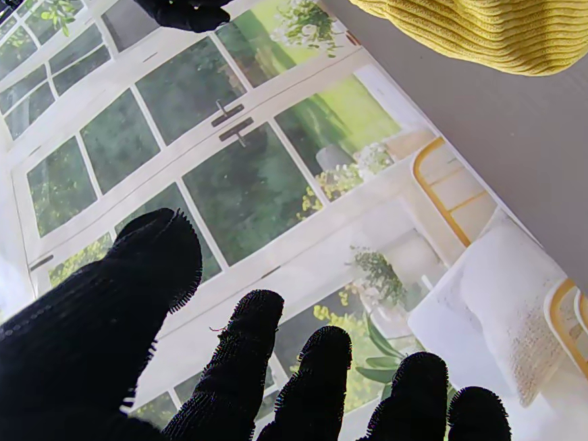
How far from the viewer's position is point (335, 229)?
0.612 meters

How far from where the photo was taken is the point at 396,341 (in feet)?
1.842

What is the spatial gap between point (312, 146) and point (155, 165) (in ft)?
1.015

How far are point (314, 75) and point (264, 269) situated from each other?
358 mm

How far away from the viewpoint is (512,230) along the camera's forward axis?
1.818 ft

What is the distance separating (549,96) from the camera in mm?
326

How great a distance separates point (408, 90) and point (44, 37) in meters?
0.925

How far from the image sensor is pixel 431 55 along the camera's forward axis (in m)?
0.476

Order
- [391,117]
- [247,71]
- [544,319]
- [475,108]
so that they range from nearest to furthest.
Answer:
[475,108]
[544,319]
[391,117]
[247,71]

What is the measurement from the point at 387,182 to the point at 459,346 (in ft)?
0.878

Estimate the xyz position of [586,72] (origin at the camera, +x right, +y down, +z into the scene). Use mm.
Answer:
(205, -104, 277)

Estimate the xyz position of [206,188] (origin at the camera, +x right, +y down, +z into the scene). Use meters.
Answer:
(-0.162, -0.058, 0.678)

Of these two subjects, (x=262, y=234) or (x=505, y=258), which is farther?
(x=262, y=234)

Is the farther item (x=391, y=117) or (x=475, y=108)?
(x=391, y=117)

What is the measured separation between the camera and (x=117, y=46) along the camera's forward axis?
2.770 ft

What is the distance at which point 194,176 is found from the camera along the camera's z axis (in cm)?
68.9

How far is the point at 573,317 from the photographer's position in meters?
0.510

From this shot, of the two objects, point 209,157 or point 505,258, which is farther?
point 209,157

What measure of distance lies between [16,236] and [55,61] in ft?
1.461

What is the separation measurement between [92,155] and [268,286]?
0.478m

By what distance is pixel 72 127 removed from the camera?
0.806 metres

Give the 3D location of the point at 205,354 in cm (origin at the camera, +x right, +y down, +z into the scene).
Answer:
(-15.1, 22.9, 60.8)

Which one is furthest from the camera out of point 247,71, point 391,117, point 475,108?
point 247,71
